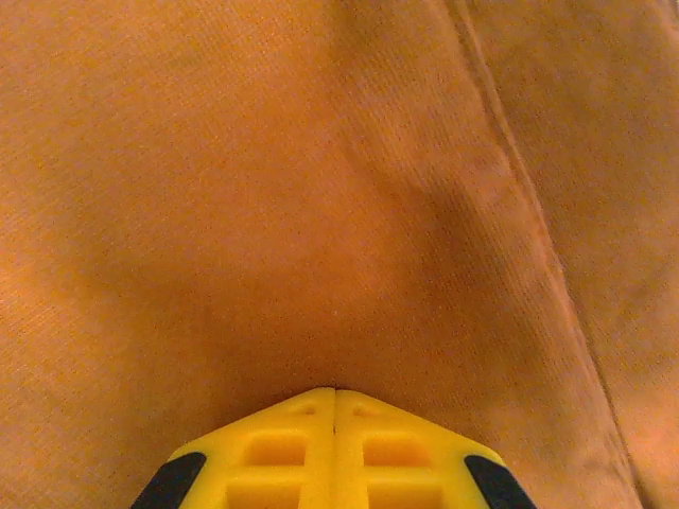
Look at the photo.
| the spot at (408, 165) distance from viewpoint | 8.3 cm. |
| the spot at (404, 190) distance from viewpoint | 8.4 cm. |
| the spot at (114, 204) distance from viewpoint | 7.6 cm. |
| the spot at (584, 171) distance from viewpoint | 9.1 cm. |
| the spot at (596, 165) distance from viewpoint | 9.0 cm. |
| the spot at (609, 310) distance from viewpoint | 9.5 cm. |
